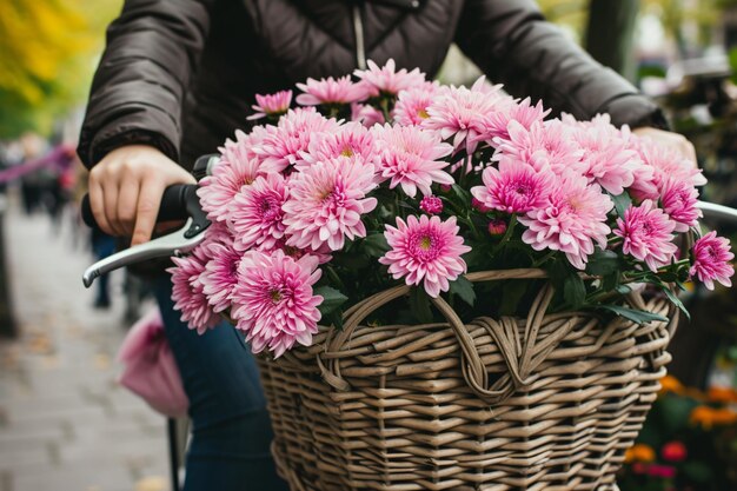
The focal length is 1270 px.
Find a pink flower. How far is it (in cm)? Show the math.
Location: (276, 300)
Endpoints: (274, 252), (279, 356)
Apparent size = √((279 − 274)² + (356 − 252)²) = 104 px
Physical size ≈ 7.7 cm
Distance from the camera = focal length × physical size ÷ apparent size = 1270 × 7.7 ÷ 104 = 94.0 cm
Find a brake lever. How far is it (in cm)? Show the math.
Location: (168, 239)
Endpoints: (87, 287), (218, 160)
Apparent size = √((218 − 87)² + (287 − 160)²) = 182 px
Physical size ≈ 15.0 cm
Distance from the camera = focal length × physical size ÷ apparent size = 1270 × 15.0 ÷ 182 = 104.7 cm
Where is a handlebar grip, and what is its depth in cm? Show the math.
Location: (165, 210)
Endpoints: (83, 214), (186, 200)
Apparent size = √((186 − 83)² + (214 − 200)²) = 104 px
Physical size ≈ 9.0 cm
Distance from the camera = focal length × physical size ÷ apparent size = 1270 × 9.0 ÷ 104 = 109.9 cm
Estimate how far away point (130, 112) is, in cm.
115.7
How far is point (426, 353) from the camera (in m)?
0.95
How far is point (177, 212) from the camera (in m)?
1.09
